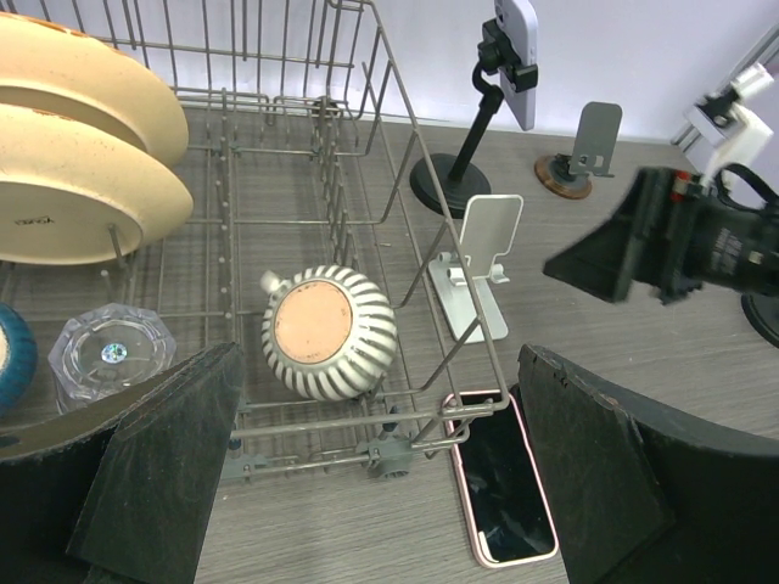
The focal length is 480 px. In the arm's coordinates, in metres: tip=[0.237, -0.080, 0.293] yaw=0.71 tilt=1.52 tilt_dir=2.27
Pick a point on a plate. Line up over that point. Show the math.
Plate: pixel (63, 72)
Where the gripper would land: (294, 527)
Error right in the picture ≈ -0.196 m
Error up in the picture ≈ 0.232 m
Picture right, in the arm's axes = (cos(yaw), sin(yaw)) = (cos(0.71), sin(0.71)) = (0.758, 0.652)
Picture up, in the arm's axes = (-sin(yaw), cos(yaw)) = (-0.652, 0.758)
Move = error right * picture right + error up * picture up = -0.196 * (0.758, 0.652) + 0.232 * (-0.652, 0.758) = (-0.300, 0.048) m
Goal = tip + move = (0.237, -0.080) + (-0.300, 0.048) = (-0.063, -0.032) m
Length of the move = sqrt((-0.300)^2 + 0.048^2) = 0.304 m
Lined up before moving (within 0.02 m)? 0.304 >= 0.02, so no
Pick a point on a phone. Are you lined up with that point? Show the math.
Phone: pixel (509, 523)
Where the gripper would land: (294, 527)
Error right in the picture ≈ 0.177 m
Error up in the picture ≈ 0.008 m
Picture right, in the arm's axes = (cos(yaw), sin(yaw)) = (cos(0.71), sin(0.71)) = (0.758, 0.652)
Picture up, in the arm's axes = (-sin(yaw), cos(yaw)) = (-0.652, 0.758)
Move = error right * picture right + error up * picture up = 0.177 * (0.758, 0.652) + 0.008 * (-0.652, 0.758) = (0.129, 0.121) m
Goal = tip + move = (0.237, -0.080) + (0.129, 0.121) = (0.366, 0.041) m
Length of the move = sqrt(0.129^2 + 0.121^2) = 0.177 m
Lined up (within 0.02 m)? 0.177 >= 0.02, so no
